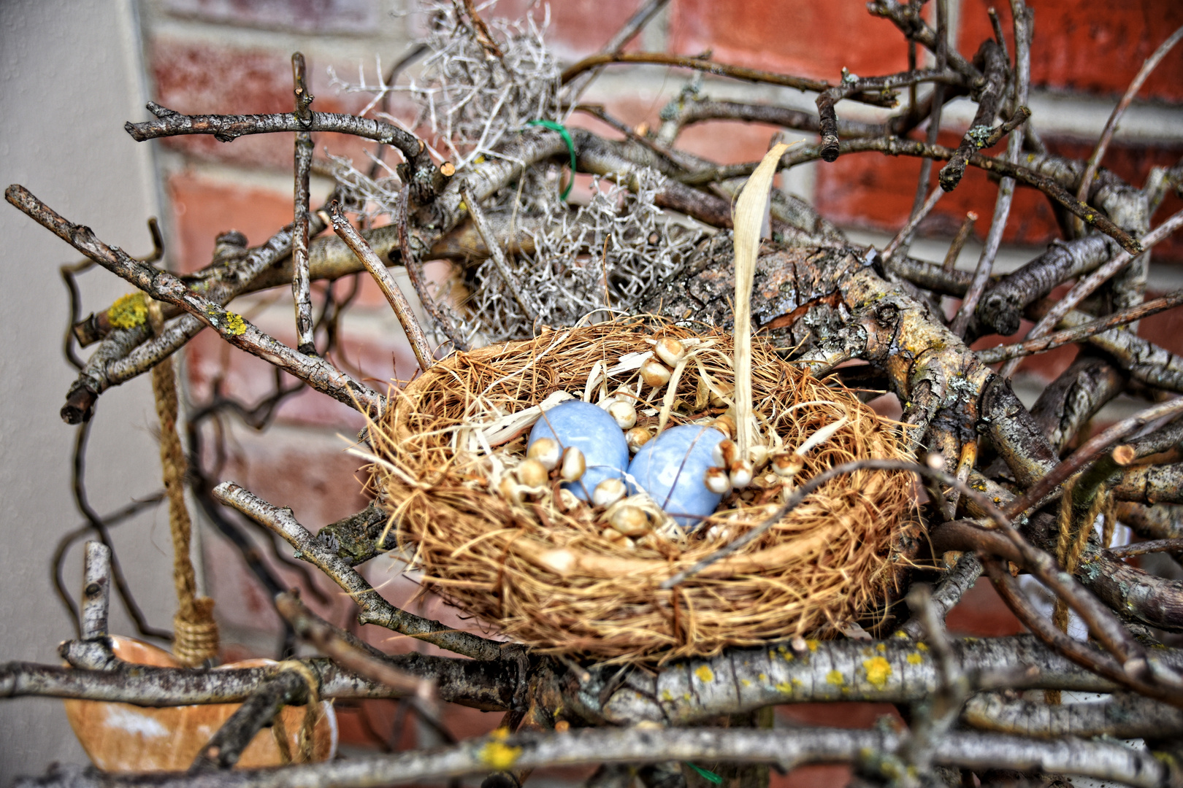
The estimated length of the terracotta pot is 106 mm.
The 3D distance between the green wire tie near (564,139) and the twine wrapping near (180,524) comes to 239 mm.
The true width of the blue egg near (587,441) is 29 mm.
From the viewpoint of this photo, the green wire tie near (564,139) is 420 mm away.
